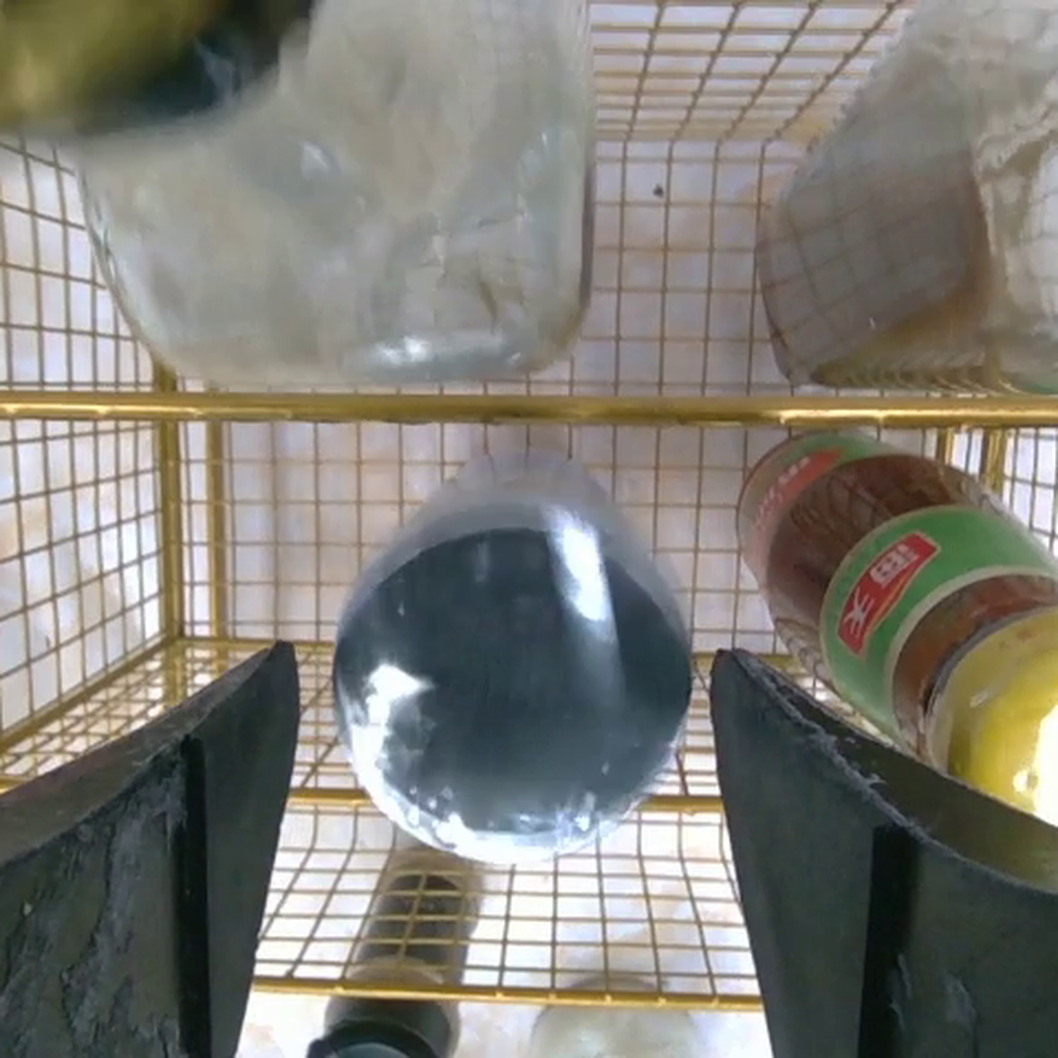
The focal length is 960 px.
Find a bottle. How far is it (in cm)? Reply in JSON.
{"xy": [512, 640], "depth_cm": 13.5}
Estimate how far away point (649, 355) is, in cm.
31.5
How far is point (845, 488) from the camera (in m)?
0.193
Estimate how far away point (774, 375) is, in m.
0.314
